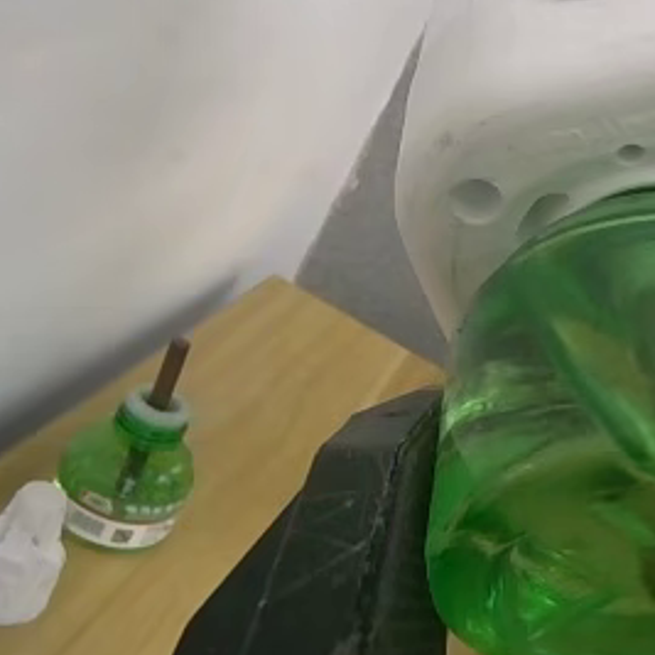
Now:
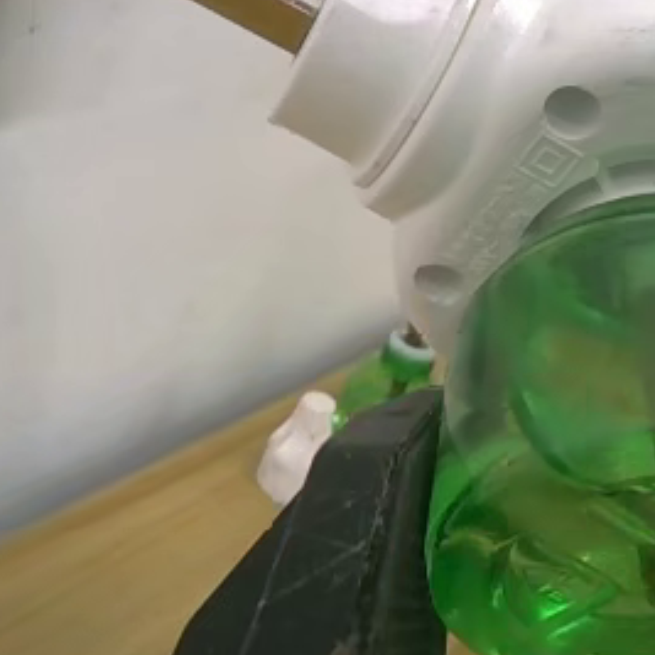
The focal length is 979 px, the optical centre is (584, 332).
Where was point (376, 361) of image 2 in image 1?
[108, 427]
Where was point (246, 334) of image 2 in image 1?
out of view
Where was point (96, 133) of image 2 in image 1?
out of view
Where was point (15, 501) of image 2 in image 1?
out of view
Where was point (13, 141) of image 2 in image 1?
out of view
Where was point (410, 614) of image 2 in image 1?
on the gripper
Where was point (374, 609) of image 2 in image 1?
on the gripper
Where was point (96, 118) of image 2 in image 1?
out of view
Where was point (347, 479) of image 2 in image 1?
on the gripper
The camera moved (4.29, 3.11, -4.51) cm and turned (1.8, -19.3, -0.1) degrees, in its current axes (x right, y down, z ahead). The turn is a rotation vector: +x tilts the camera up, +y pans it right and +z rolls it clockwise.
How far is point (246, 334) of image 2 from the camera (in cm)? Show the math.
Match in image 1: out of view, so can't triangulate
Depth ≈ 41.7 cm
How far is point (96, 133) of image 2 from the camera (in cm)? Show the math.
Match in image 1: out of view, so can't triangulate
Depth ≈ 28.3 cm
